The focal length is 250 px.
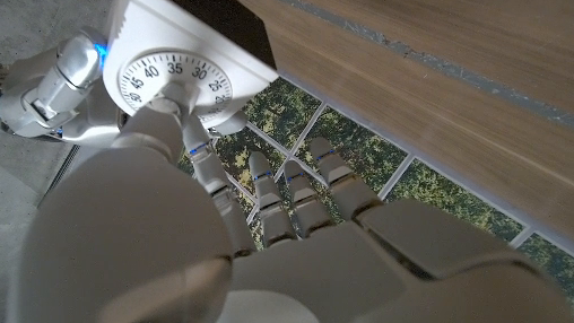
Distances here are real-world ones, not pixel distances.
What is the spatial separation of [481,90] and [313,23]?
199 millimetres

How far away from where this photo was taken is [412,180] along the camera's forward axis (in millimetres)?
520

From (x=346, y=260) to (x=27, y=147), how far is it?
117.3 cm

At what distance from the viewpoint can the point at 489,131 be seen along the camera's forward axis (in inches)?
12.51

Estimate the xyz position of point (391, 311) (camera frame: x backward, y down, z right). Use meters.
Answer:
(-0.054, 0.029, 0.021)

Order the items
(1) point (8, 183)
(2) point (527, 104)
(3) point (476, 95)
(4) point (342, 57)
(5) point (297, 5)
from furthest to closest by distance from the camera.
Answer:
1. (1) point (8, 183)
2. (4) point (342, 57)
3. (5) point (297, 5)
4. (3) point (476, 95)
5. (2) point (527, 104)

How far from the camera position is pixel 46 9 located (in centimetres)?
65.8

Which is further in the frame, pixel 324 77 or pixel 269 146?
pixel 269 146

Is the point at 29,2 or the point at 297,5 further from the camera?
the point at 29,2

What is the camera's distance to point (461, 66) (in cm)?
25.6

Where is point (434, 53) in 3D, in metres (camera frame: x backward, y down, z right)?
(-0.264, -0.091, 0.133)

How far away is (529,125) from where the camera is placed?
271mm

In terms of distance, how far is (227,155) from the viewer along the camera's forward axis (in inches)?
25.82

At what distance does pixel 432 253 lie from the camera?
2.53 inches

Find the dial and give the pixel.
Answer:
(173,76)

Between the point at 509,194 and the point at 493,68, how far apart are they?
11.03 inches

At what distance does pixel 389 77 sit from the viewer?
0.352m

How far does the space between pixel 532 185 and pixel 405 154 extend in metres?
0.188
